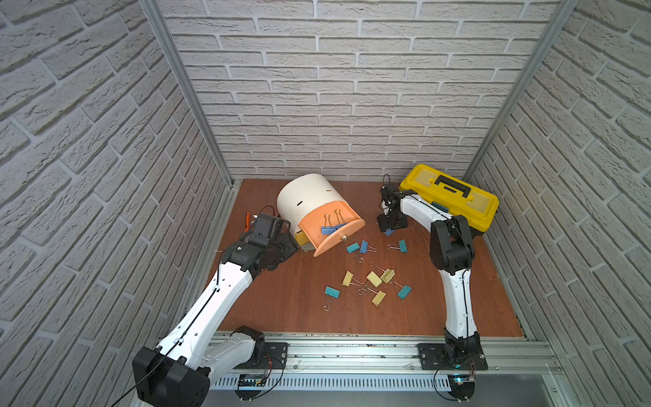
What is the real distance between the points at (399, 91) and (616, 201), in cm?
68.4
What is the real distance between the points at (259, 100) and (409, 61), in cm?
56.0
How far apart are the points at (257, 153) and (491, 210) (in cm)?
100.0
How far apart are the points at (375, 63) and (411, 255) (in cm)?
72.3
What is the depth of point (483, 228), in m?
0.89
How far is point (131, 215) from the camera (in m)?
0.66
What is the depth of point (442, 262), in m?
0.61
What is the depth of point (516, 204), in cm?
91.1
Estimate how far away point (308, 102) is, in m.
0.95
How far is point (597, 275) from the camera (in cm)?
63.0
